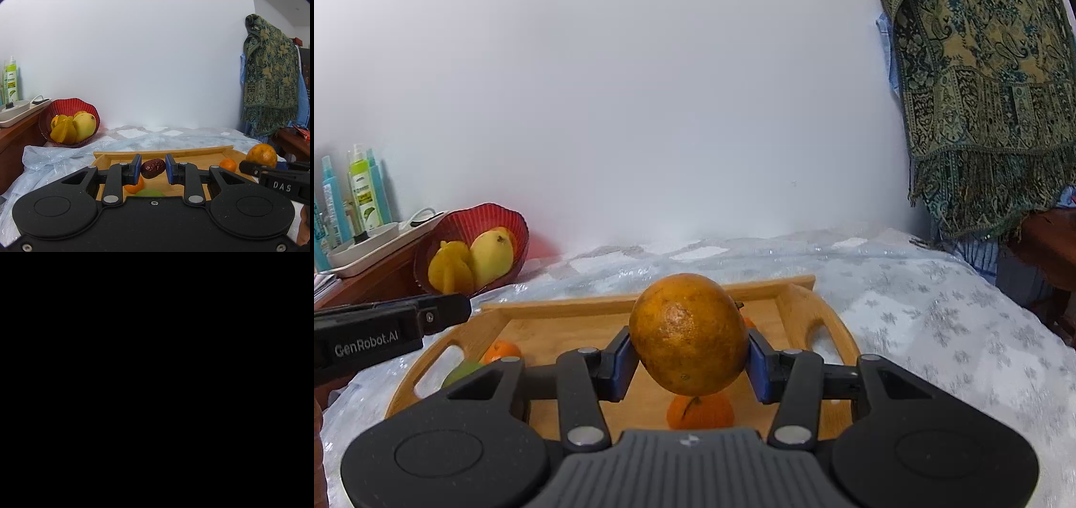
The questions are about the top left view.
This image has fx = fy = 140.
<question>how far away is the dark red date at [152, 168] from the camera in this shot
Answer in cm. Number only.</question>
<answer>12.9</answer>
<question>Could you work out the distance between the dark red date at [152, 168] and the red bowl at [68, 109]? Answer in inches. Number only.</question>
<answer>19.4</answer>
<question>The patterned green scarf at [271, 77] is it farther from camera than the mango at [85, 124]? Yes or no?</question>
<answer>Yes</answer>
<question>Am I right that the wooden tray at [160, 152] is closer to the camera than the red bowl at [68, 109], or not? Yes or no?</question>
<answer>Yes</answer>
